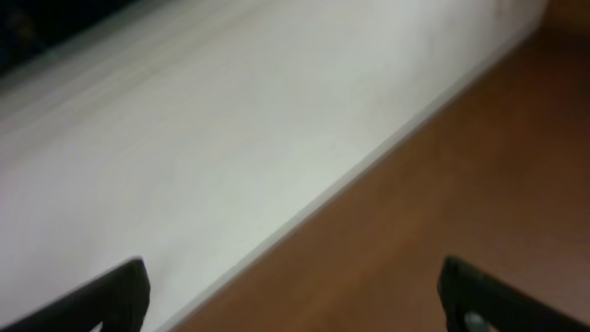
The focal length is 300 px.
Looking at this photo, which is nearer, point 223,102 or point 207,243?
point 223,102

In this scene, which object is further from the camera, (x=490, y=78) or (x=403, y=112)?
(x=490, y=78)

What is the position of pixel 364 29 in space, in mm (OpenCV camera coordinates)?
(90, -181, 394)

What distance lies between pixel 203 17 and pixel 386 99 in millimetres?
340

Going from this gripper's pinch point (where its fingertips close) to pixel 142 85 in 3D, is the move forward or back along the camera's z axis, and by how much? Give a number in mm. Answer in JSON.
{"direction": "forward", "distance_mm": 175}

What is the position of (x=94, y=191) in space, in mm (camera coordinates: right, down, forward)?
(-202, 25, 297)

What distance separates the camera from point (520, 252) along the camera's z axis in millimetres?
422

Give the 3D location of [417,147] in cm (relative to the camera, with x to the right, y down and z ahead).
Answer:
(23.1, -3.8, 57.4)

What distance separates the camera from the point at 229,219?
0.439m

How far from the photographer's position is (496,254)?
42.9 cm

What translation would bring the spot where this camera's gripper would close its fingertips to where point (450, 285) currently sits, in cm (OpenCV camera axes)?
(4.6, 0.1, -0.7)

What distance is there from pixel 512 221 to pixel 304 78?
37.7 cm

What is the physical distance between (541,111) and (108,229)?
72.2 centimetres

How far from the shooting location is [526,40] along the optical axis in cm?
67.1

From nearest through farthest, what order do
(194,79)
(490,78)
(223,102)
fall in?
1. (194,79)
2. (223,102)
3. (490,78)

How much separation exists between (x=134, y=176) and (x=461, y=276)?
318 mm

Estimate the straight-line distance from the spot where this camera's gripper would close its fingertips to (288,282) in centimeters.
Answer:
41.5

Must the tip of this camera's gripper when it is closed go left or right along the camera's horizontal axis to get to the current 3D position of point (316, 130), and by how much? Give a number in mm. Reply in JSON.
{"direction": "right", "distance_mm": 31}

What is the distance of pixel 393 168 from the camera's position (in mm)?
558

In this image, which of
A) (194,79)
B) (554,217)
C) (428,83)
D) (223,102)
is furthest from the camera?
(428,83)

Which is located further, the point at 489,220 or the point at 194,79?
the point at 489,220

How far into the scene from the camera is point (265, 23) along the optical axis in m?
0.307

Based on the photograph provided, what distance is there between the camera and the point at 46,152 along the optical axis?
25.4 centimetres

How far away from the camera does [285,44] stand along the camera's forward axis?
0.335 m

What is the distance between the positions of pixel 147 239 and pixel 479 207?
1.608 feet

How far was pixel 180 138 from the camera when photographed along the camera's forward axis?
32.1 cm

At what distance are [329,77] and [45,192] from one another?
337 millimetres
